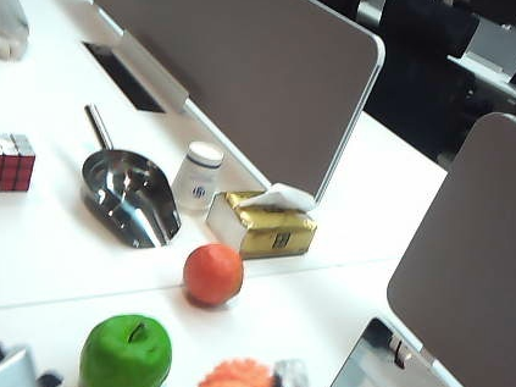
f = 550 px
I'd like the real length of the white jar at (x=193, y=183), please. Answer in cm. 10.5
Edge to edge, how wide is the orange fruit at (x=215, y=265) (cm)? 7.0
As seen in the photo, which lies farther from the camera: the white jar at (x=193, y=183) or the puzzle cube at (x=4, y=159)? white jar
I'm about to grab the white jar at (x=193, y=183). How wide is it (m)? 0.055
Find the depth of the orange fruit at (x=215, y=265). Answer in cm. 65.5
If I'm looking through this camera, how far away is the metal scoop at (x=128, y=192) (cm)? 78.5
